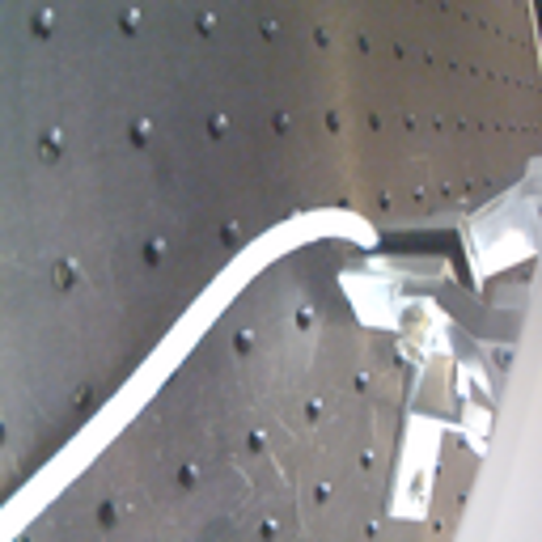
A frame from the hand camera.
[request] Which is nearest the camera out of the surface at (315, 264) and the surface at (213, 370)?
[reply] surface at (213, 370)
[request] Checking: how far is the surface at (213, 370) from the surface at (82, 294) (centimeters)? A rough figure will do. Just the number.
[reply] 4
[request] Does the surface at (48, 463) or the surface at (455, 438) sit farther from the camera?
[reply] surface at (455, 438)
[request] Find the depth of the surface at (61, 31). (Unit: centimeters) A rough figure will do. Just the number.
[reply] 11
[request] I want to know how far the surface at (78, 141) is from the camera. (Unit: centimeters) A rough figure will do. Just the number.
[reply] 11
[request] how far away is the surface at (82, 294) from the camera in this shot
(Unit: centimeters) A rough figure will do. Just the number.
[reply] 11
